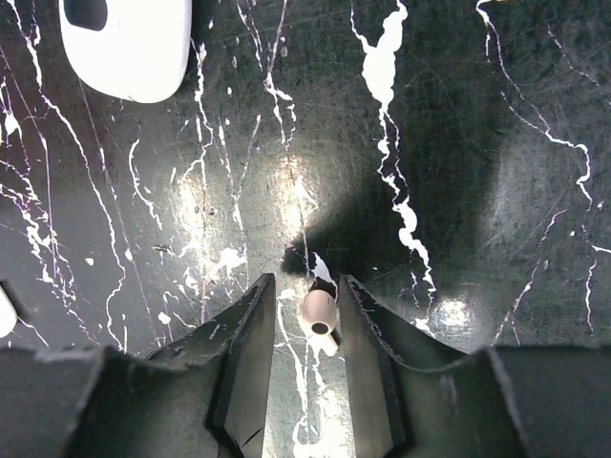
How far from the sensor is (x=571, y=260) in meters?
0.12

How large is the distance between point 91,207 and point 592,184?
0.20 m

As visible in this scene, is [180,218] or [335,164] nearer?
[335,164]

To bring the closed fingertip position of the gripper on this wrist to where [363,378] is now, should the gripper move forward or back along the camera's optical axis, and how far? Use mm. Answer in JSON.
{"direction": "back", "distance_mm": 59}

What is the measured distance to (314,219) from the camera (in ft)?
0.48

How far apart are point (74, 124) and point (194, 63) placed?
2.69 inches

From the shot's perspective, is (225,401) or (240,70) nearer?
(225,401)

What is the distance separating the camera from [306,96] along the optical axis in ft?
0.43

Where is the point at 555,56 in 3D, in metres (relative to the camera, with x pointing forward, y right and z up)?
(0.108, 0.072, 0.051)

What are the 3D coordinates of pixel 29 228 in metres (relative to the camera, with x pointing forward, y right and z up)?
(0.196, -0.149, 0.002)

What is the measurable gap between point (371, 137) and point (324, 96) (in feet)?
0.07

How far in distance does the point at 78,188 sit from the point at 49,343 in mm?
111

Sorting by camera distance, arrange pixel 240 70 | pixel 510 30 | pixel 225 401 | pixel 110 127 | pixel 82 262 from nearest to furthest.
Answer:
pixel 225 401 < pixel 510 30 < pixel 240 70 < pixel 110 127 < pixel 82 262

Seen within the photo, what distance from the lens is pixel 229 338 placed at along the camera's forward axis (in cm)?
8.5

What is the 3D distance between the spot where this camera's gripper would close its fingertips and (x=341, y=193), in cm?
3.8

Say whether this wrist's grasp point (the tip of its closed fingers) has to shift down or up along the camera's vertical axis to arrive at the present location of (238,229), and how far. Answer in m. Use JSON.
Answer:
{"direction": "up", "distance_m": 0.021}

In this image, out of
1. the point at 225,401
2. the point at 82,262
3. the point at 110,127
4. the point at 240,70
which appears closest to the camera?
the point at 225,401

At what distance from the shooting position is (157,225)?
0.560 feet

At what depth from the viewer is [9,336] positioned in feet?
0.77

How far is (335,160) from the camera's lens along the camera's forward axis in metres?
0.14

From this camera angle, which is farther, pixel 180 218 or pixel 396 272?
pixel 180 218

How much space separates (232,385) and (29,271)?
0.640ft

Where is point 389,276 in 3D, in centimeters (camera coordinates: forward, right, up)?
(14.6, 3.1, -1.7)

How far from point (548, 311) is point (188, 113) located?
0.506 ft

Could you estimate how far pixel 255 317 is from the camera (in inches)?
4.09

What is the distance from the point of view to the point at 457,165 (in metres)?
0.12

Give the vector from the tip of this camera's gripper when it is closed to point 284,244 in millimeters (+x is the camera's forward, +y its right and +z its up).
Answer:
(5, -8, 15)
